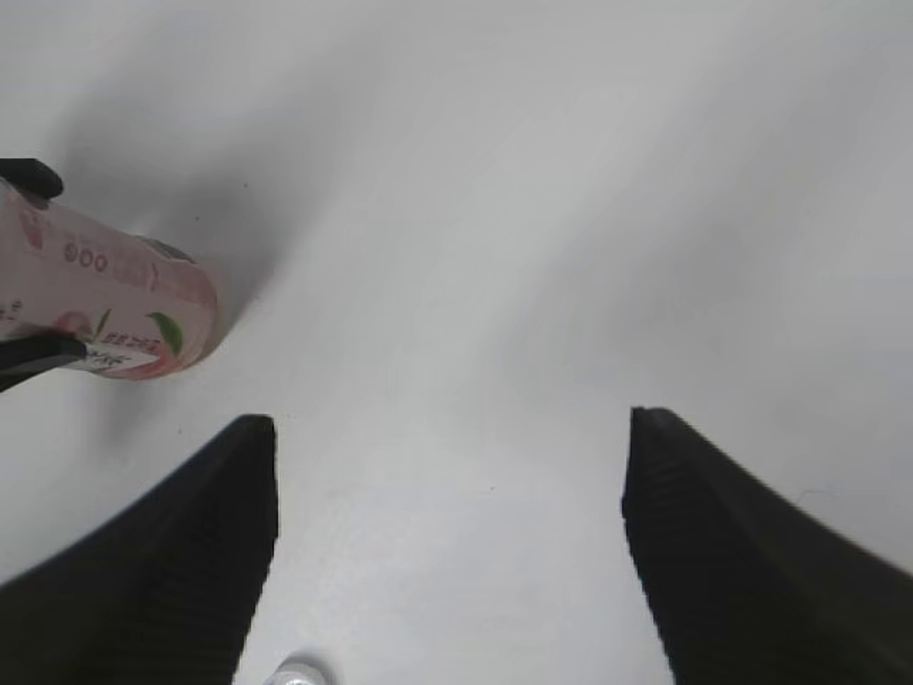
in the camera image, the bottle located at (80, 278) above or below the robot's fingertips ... above
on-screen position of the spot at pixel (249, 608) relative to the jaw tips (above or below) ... below
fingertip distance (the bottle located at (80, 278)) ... 0.175 metres
